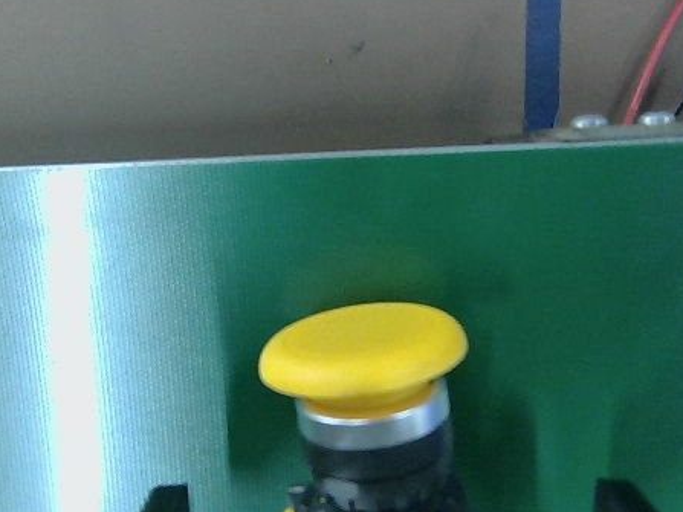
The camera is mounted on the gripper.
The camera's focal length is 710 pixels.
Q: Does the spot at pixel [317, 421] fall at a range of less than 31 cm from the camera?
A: yep
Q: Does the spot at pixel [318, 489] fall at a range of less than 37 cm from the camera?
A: yep
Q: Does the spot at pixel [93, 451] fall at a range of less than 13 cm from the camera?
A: nope
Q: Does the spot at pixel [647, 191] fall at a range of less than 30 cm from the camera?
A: yep
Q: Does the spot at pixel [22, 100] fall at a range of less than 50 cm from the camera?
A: yep
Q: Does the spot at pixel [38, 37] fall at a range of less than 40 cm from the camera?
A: yep
